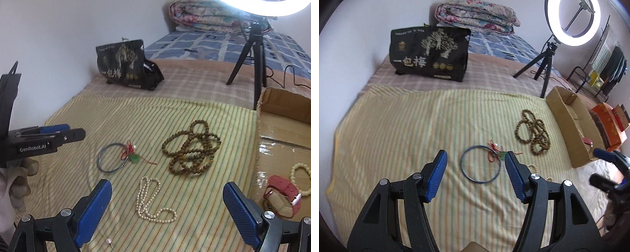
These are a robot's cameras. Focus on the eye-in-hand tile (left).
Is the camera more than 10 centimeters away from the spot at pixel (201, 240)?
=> yes
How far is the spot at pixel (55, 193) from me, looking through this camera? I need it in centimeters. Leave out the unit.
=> 26.4
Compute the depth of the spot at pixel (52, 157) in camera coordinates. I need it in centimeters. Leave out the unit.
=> 33.8
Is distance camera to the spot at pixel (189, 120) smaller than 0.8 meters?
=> yes
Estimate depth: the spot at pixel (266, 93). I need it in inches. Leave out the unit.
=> 9.9
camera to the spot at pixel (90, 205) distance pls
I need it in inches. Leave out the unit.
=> 3.1
